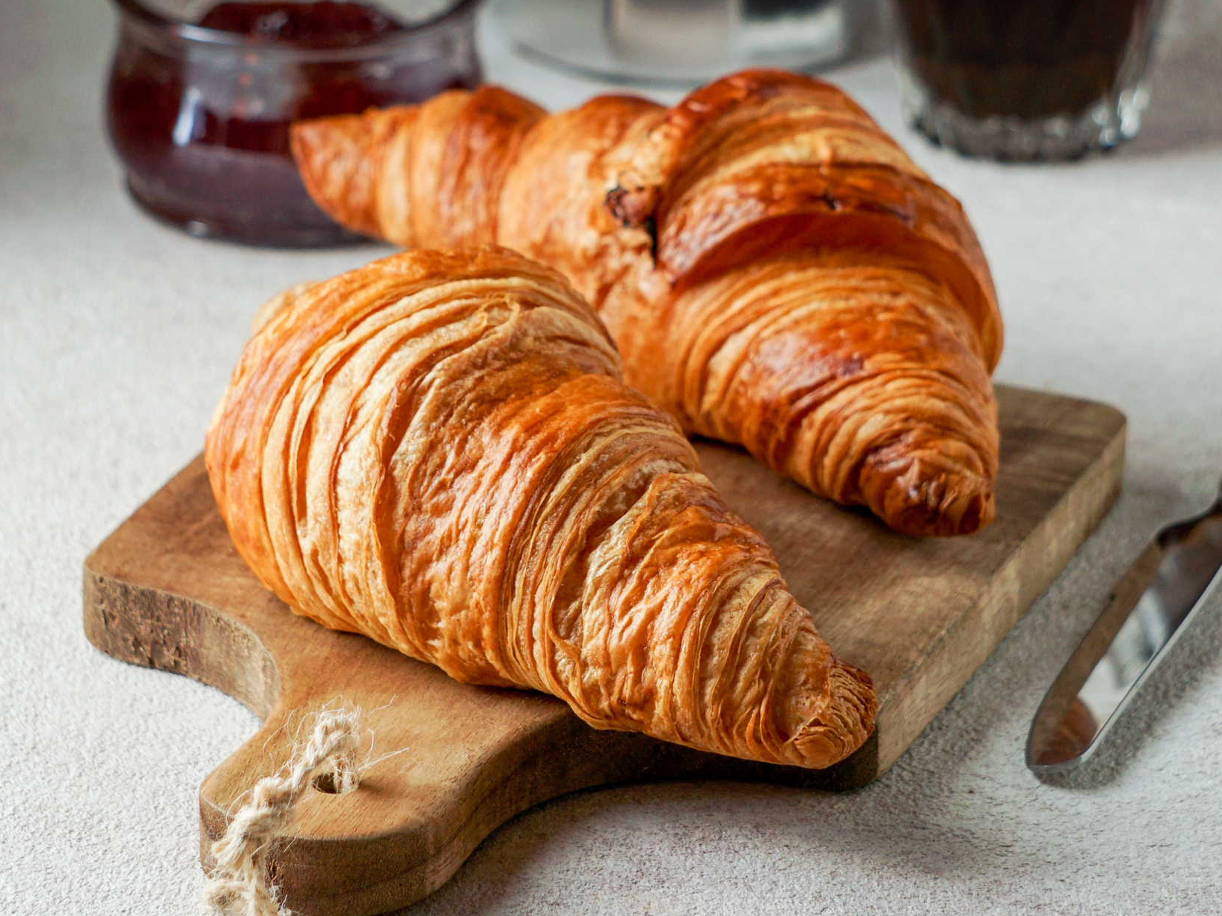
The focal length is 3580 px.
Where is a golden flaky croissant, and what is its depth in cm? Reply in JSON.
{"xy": [725, 264], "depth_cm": 61.6}
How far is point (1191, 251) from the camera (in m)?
0.735
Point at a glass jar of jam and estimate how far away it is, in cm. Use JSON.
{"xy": [274, 59], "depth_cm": 70.6}
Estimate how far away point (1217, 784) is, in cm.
57.1
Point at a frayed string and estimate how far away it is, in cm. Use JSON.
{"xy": [271, 811], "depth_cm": 53.4}
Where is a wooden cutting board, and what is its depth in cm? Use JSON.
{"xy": [530, 733], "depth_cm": 55.0}
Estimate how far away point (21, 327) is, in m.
0.697
